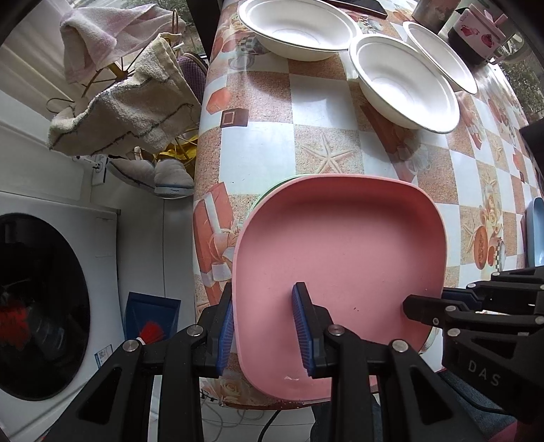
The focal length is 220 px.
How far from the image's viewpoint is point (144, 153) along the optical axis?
56.0 cm

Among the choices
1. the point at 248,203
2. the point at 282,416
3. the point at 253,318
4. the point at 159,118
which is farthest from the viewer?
the point at 282,416

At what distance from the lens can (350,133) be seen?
17.8 cm

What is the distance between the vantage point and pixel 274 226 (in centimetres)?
13.3

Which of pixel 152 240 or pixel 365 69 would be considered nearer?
pixel 365 69

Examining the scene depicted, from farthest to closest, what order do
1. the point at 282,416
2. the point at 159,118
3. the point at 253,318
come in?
the point at 282,416 > the point at 159,118 > the point at 253,318

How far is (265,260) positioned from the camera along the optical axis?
132mm

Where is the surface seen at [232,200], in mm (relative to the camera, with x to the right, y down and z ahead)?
(-31, -16, 167)

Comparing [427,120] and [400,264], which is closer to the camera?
[400,264]

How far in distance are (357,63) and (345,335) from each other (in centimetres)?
19.8

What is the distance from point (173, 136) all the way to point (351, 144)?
12.43 inches

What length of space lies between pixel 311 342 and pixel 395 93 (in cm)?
25.3

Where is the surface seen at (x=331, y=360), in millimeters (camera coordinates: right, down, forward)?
(22, 49, 64)

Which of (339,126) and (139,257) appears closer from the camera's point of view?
(339,126)

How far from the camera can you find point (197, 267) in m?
0.173

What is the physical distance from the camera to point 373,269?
0.458 ft

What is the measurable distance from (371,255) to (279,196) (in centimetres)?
7.7

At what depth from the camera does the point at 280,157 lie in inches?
6.81

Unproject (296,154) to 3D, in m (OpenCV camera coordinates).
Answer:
(0.021, -0.055, 0.174)

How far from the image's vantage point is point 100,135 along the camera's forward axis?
25.3 cm

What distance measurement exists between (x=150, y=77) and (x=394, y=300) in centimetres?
38.3

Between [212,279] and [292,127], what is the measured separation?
0.144 m

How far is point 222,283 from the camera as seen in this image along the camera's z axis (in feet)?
0.530
